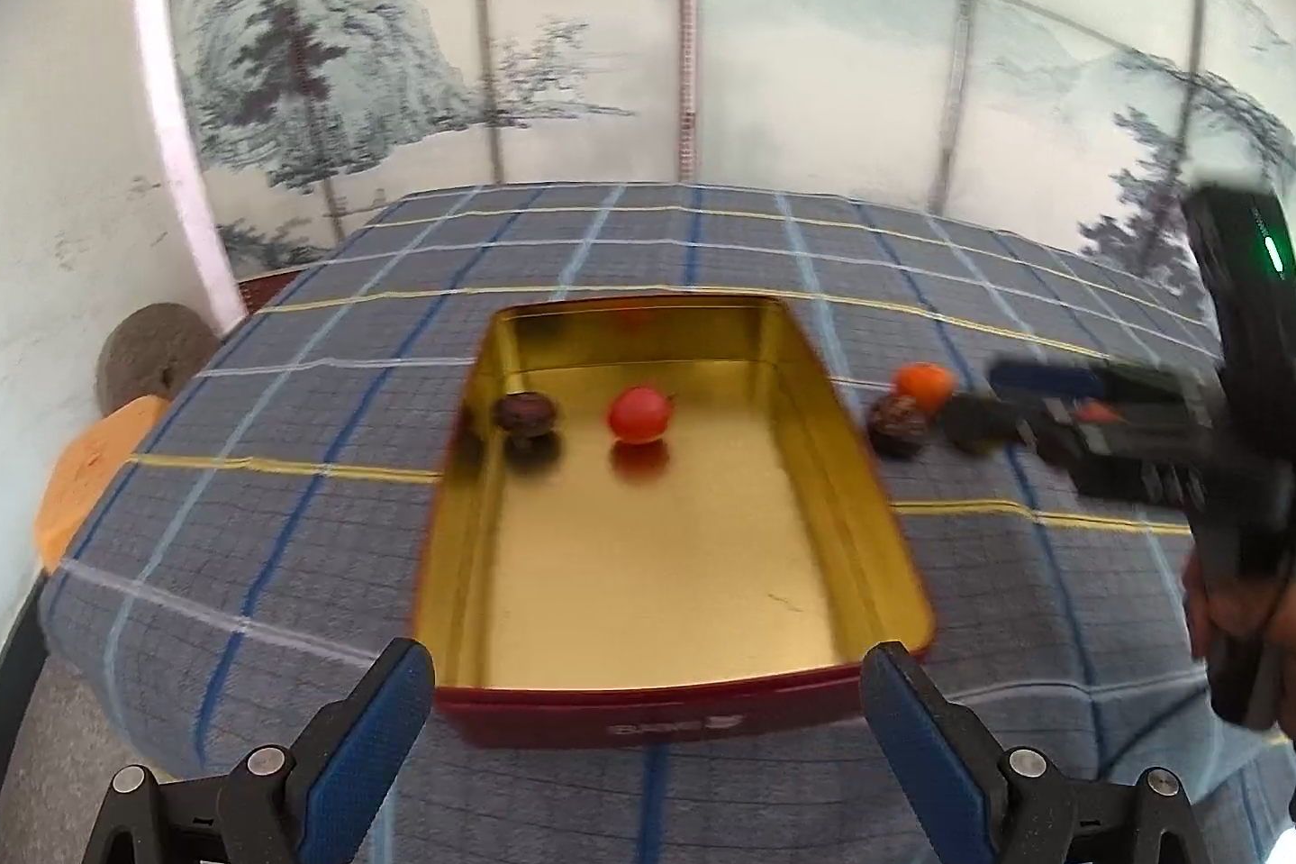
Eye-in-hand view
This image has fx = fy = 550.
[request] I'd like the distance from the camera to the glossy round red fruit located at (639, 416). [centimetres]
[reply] Maybe 26.8 centimetres.
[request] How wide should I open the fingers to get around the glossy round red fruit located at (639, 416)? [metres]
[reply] Approximately 0.031 metres.
